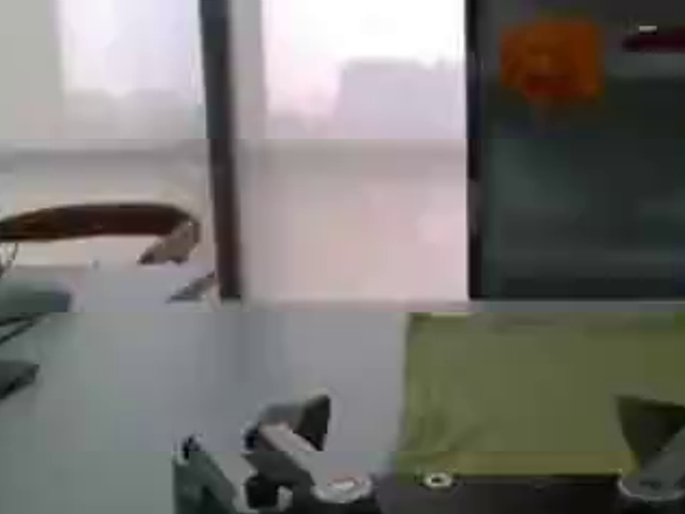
Please report the distance between the lens and point 89,343.
Somewhere near 0.73 m.
How far away does point 196,24 sit from the point where this was shot?
The depth is 1.96 m.
Of the two, point 668,174 and point 638,248, which one is farther back?
My answer is point 668,174.
Is point 545,441 out past 0.9 m from the camera?
No
How much distance separates the camera from point 519,76?
1.23 m or so.
From where this photo was taken, how far away is point 634,98?
The camera is 1.54 m from point 634,98.
